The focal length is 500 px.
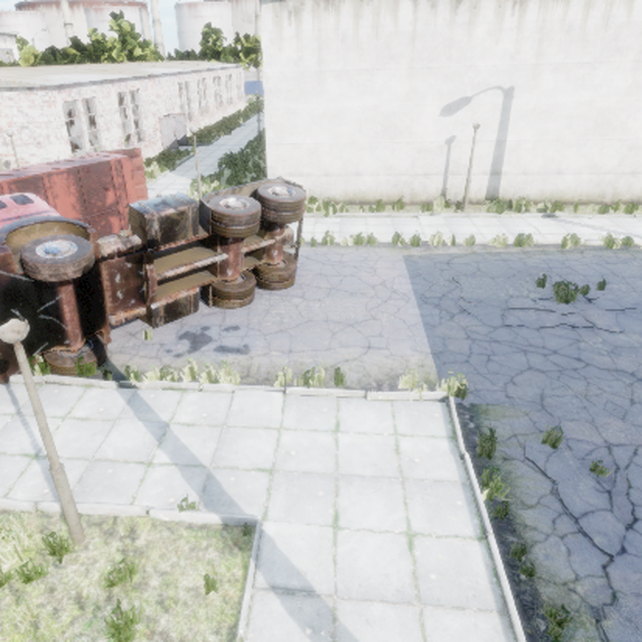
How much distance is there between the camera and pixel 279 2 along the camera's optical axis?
1825 cm

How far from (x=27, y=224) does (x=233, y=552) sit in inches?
290

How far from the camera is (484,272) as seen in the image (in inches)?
595

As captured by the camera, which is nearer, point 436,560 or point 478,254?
point 436,560

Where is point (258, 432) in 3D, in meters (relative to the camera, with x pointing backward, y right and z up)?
(-8.65, -1.12, -1.96)

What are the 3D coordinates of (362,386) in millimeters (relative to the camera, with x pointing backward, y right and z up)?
(-9945, 786, -1288)

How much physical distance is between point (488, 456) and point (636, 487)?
2.05 m

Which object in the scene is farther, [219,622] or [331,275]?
[331,275]

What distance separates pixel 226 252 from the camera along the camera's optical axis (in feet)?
40.7

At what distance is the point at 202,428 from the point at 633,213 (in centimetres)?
1932

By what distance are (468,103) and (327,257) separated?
9.12 meters

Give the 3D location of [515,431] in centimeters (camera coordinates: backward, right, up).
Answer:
(-887, 328, -189)

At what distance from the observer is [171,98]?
3666cm

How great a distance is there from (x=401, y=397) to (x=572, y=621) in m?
4.30

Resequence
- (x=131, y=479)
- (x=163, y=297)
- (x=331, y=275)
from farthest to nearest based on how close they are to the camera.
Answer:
(x=331, y=275), (x=163, y=297), (x=131, y=479)

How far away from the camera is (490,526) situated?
694 cm

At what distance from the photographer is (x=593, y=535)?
274 inches

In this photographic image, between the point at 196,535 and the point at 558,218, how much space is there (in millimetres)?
18321

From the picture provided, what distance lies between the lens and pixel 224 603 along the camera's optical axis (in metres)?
5.94

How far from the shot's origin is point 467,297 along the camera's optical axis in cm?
1349

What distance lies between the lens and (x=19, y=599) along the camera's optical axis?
18.0ft

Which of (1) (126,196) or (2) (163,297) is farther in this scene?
(1) (126,196)

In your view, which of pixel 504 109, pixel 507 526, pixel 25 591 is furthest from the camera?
pixel 504 109
